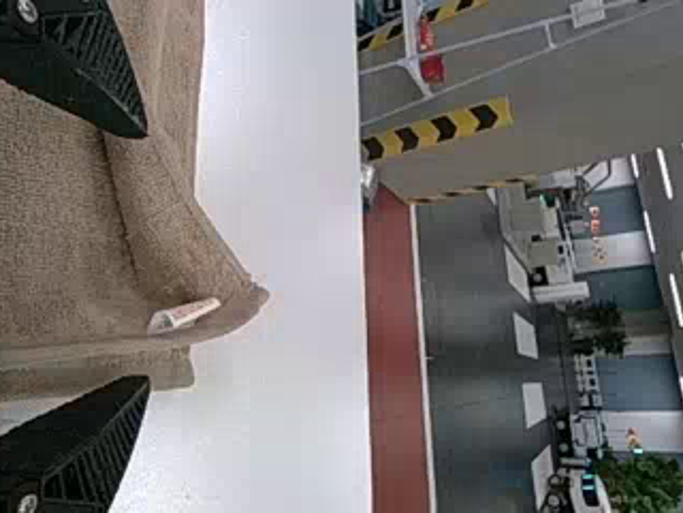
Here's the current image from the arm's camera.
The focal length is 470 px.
Checking: how far is point <660, 50> from point <186, 460>, in feet? Roughly is fine.

Around 7 ft, point to point.

Which sits further from the lens, point <229, 122> or point <538, 473>?

Point <538, 473>, I'd say.

How far does the camera sit from point <534, 92>, in feet? Roughly is fine.

7 ft from the camera.

Let me check the distance from point <423, 422> to point <645, 82>. I need it in feet. Roughly is fine.

About 7 ft apart.

Tell me how far it is between point <538, 473> and point <229, 122>. I need it in feet. Roughly is fine.

Around 23 ft, point to point.

quick check: point <186, 460> or point <645, 82> closer to cam?

Point <186, 460> is nearer the lens.

Point <660, 50> or point <423, 422>: which one is farther away from the camera?

Point <423, 422> is the more distant one.

